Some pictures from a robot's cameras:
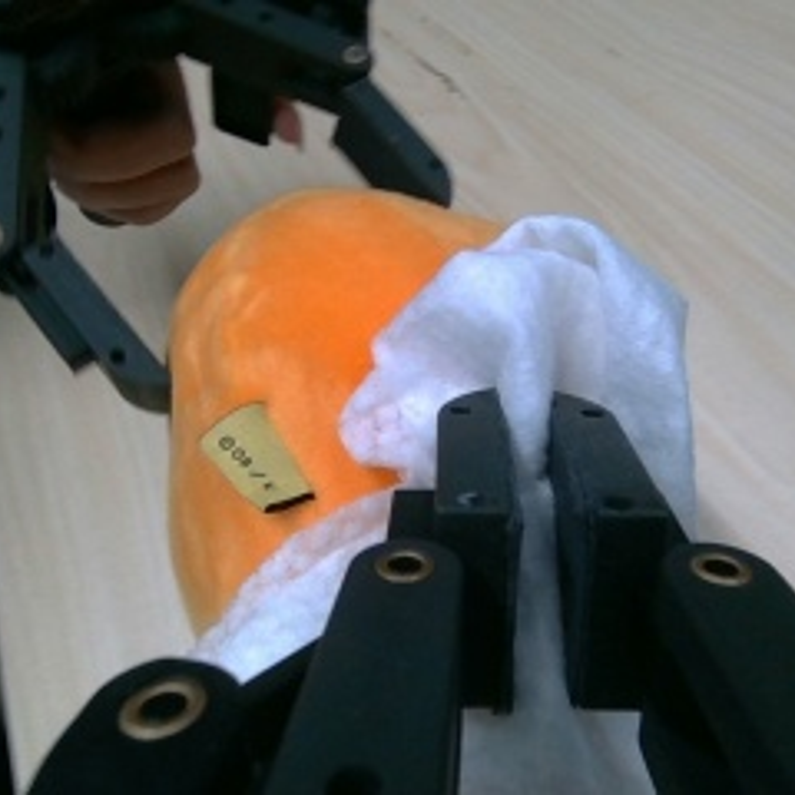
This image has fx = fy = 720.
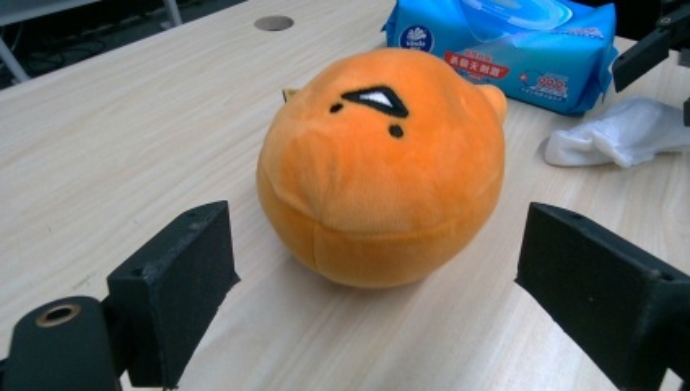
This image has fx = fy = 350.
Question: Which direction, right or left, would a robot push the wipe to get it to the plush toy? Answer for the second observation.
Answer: left

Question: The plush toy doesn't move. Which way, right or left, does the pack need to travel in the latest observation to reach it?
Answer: left

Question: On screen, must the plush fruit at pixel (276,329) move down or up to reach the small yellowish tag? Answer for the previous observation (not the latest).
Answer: down

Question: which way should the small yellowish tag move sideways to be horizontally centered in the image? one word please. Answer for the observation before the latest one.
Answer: right

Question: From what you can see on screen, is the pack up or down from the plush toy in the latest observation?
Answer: up

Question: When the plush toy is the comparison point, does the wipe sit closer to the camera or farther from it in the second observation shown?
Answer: farther

